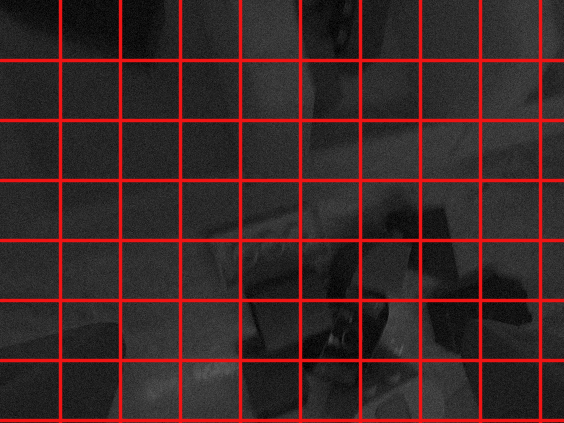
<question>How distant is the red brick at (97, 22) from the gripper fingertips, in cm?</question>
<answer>Approximately 17 centimetres</answer>
